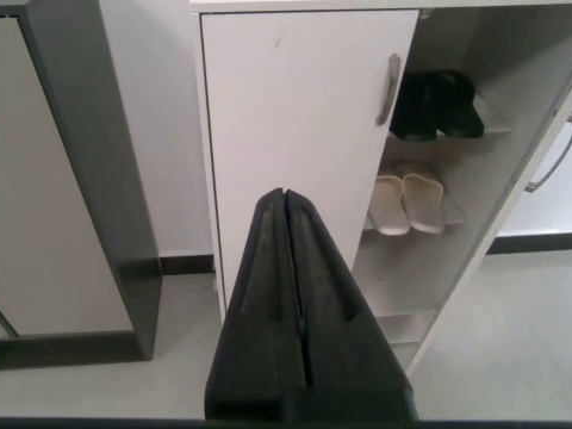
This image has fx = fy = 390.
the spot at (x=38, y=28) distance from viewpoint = 15.7 in.
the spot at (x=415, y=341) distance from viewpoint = 35.6 in.
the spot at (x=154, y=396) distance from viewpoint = 31.4 in.
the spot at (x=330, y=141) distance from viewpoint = 20.8 in.
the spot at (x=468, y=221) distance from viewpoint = 28.9 in.
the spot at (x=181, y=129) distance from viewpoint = 30.3 in.
